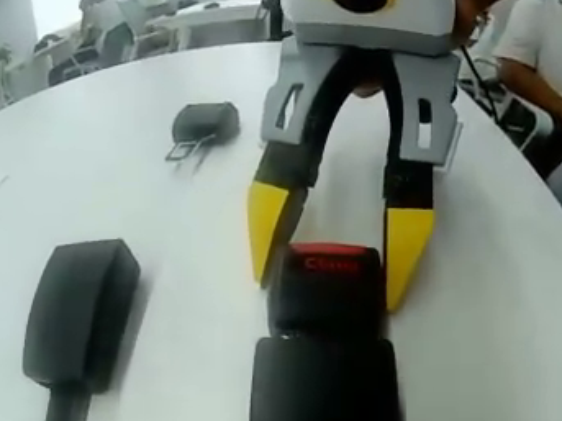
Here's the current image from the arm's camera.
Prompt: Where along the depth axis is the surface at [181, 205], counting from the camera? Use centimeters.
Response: Estimated at 22.8 cm.

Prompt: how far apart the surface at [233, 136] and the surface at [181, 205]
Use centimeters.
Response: Straight line: 9.8 cm.

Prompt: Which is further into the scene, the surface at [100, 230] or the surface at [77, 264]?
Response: The surface at [100, 230] is further.

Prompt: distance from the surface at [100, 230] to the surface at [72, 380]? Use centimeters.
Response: ~11.9 cm

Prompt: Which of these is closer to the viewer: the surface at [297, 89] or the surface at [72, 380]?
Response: The surface at [72, 380] is nearer the lens.

